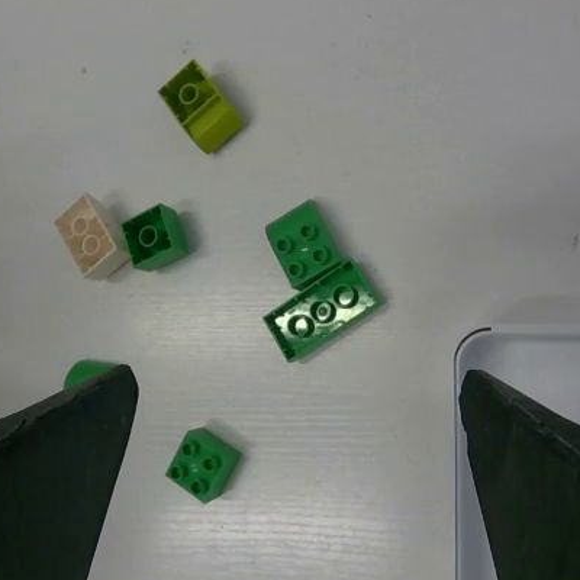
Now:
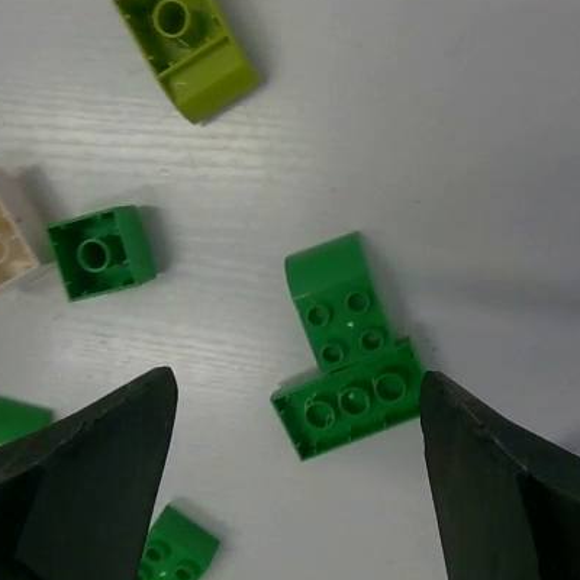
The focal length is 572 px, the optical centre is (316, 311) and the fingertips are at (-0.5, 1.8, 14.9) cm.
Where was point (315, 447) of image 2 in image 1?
[297, 351]
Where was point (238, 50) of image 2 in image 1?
[227, 105]
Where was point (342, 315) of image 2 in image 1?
[300, 243]
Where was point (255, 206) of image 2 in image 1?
[248, 197]
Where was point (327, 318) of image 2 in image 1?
[289, 246]
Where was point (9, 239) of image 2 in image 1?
[101, 237]
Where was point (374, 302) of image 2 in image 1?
[320, 231]
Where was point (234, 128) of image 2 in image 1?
[232, 154]
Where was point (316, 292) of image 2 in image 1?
[281, 231]
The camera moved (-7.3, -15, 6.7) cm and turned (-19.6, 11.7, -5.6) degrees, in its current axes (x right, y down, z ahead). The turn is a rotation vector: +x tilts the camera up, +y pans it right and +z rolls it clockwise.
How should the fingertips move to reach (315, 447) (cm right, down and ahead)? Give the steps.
Match in image 1: (297, 351)
Lens distortion: small
With the camera's turn undone = (297, 351) rotated by (19.6, -11.7, 5.6) degrees = (180, 141)
Parallax in y = 141 - 447 = -306 px
Pixels from centre = 141 - 311 = -170 px
Depth = (focal length * move down - pixels from centre * move ahead) / parallax = (572 * (-15) - (-170) * 6.7) / (-306) = (-8580 - (-1139)) / (-306) = -7441 / (-306) = 24.3 cm
Right of the camera = (x - centre x) * depth / focal length = (315 - 316) * 24.3 / 572 = 0.0 cm
Down from the camera = (y - centre y) * depth / focal length = (447 - 311) * 24.3 / 572 = 5.8 cm
From the fingertips = (right, down, depth) - fingertips = (0.0, 5.8, 24.3) - (-0.5, 1.8, 14.9) = (0.5, 4.0, 9.4) cm
Would the fingertips close on that exact spot? no
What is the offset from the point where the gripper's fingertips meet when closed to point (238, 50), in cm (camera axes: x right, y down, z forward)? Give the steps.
Match in image 1: (227, 105)
Lens distortion: small
With the camera's turn undone = (227, 105) rotated by (19.6, -11.7, 5.6) degrees = (103, -200)
Parallax in y = -200 - 50 = -250 px
Pixels from centre = -200 - 311 = -511 px
Depth = (focal length * move down - pixels from centre * move ahead) / parallax = (572 * (-15) - (-511) * 6.7) / (-250) = (-8580 - (-3423.7)) / (-250) = -5156.3 / (-250) = 20.6 cm
Right of the camera = (x - centre x) * depth / focal length = (238 - 316) * 20.6 / 572 = -2.8 cm
Down from the camera = (y - centre y) * depth / focal length = (50 - 311) * 20.6 / 572 = -9.4 cm
From the fingertips = (right, down, depth) - fingertips = (-2.8, -9.4, 20.6) - (-0.5, 1.8, 14.9) = (-2.3, -11.2, 5.7) cm
Would the fingertips close on that exact spot? no
